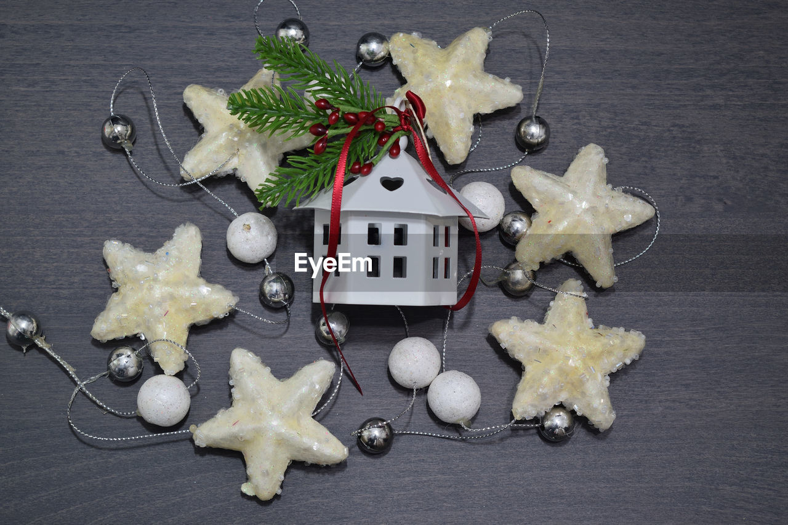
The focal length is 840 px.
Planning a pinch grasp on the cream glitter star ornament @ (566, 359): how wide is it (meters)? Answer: 0.055 m
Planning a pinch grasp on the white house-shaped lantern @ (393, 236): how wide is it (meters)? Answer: 0.062 m
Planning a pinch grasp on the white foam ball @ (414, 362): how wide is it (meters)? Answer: 0.021 m
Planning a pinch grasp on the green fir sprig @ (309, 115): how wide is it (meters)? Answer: 0.060 m
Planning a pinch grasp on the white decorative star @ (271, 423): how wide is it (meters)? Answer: 0.062 m
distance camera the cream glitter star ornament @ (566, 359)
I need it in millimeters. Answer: 338 mm
